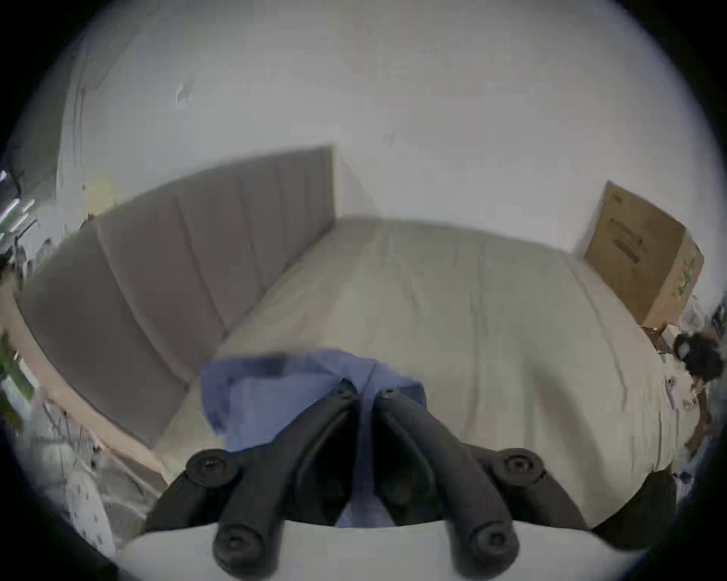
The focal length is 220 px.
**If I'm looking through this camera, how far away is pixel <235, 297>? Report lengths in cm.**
46.5 centimeters

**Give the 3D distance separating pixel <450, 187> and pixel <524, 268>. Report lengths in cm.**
49.5 centimeters

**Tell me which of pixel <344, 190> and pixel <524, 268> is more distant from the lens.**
Pixel <344, 190>

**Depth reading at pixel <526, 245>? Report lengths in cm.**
90.5 centimeters

